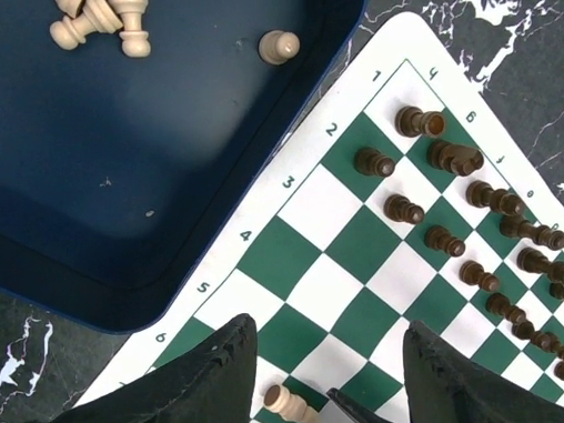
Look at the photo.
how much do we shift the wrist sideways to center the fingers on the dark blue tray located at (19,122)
5.4 in left

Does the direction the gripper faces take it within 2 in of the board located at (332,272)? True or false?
False

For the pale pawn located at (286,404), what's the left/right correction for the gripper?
1.1 in left

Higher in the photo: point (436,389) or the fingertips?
The fingertips

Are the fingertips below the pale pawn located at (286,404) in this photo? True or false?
False

